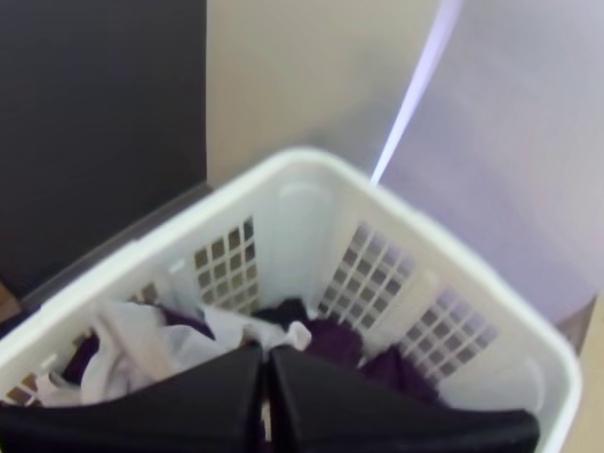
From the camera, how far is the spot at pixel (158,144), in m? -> 1.036 metres
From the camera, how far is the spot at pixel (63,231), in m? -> 0.955 metres
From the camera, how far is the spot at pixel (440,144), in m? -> 0.619 metres
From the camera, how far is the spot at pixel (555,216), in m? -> 0.521 metres
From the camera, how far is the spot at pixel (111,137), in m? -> 0.887 metres
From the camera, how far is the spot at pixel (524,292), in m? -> 0.619 metres
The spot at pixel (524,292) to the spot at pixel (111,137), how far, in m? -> 0.971 metres
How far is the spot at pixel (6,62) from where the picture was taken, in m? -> 0.529 metres
